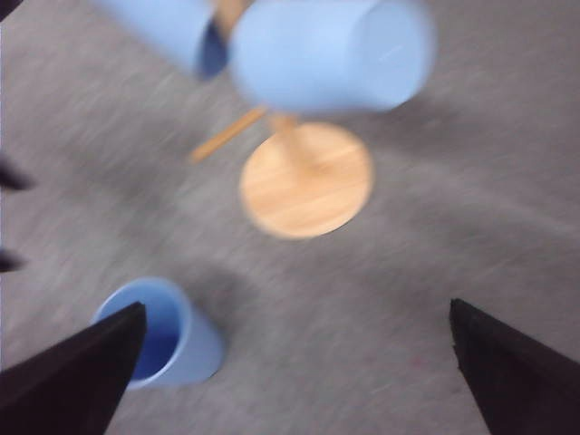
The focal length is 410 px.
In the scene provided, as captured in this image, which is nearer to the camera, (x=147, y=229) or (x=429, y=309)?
(x=429, y=309)

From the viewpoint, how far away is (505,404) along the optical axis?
3.60 inches

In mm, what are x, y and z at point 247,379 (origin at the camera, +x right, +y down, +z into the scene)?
(-47, 154, 388)

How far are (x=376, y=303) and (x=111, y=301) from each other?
235 mm

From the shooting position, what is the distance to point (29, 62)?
0.716 m

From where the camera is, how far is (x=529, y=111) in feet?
1.497

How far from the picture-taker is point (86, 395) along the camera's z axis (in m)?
0.084

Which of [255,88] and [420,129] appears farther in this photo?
[420,129]

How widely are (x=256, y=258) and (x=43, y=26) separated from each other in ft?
2.191

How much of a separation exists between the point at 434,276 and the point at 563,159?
0.607ft

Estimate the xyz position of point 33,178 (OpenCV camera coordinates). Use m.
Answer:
(-0.369, -0.052, 0.576)

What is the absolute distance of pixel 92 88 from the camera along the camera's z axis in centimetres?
64.3

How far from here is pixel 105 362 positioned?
96 millimetres

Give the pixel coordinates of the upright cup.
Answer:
[164, 336]

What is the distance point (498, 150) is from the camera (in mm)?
442

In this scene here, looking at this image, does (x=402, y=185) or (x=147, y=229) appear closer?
(x=402, y=185)

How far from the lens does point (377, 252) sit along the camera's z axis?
41.8cm

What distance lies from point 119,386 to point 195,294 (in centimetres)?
35.2
